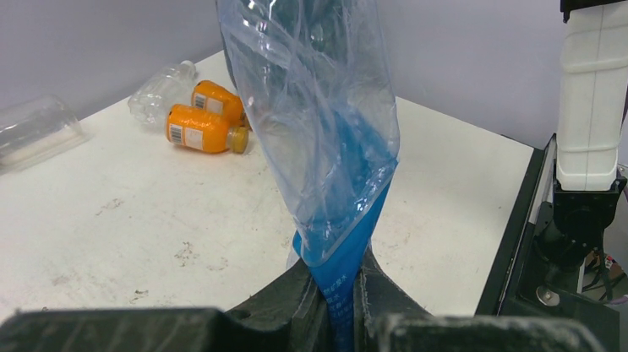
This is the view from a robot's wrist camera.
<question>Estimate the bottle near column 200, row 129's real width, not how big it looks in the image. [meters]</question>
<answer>about 0.061 meters</answer>
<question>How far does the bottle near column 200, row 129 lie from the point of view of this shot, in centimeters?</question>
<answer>about 55.8 centimeters</answer>
